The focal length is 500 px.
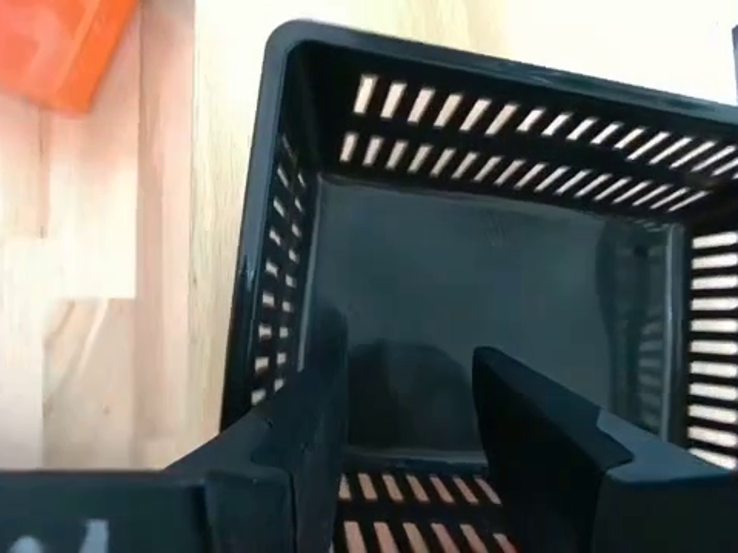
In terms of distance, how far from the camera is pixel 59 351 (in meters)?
0.27

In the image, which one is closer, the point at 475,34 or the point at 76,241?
the point at 475,34

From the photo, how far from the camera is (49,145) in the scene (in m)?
0.28

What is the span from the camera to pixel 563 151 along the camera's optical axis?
0.449 ft

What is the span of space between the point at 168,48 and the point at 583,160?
0.869ft

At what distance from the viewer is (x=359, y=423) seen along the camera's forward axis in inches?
6.06

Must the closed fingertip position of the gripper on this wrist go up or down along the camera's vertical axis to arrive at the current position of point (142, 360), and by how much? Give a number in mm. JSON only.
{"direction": "down", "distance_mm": 28}

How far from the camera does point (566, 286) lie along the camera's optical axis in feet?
0.56

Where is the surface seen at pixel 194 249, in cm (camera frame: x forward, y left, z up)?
(15.1, 5.2, 0.8)

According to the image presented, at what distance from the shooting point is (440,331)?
161 mm

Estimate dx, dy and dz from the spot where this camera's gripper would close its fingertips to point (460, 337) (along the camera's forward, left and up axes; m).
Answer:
(0.053, -0.018, -0.001)

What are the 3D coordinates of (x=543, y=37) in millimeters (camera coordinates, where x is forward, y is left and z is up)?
(180, -63, 86)

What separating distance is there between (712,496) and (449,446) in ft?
0.38

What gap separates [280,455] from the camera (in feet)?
0.20

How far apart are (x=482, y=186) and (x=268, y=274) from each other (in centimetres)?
8.1

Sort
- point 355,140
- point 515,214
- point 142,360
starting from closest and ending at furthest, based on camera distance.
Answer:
point 355,140
point 515,214
point 142,360

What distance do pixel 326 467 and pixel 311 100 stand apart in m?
0.09

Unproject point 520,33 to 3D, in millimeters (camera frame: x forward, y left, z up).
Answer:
(179, -54, 87)

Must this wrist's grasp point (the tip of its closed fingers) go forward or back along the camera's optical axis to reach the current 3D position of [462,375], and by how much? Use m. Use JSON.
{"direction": "forward", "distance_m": 0.051}

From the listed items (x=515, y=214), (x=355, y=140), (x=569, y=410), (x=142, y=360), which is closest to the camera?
(x=569, y=410)

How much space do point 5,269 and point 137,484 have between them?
300 millimetres

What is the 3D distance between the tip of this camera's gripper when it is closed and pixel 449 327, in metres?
0.06

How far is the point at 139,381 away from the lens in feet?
0.92

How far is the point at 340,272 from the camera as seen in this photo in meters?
0.16

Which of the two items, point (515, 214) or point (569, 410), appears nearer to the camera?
point (569, 410)

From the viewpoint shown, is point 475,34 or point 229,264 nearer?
point 229,264

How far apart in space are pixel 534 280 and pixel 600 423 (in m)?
0.10
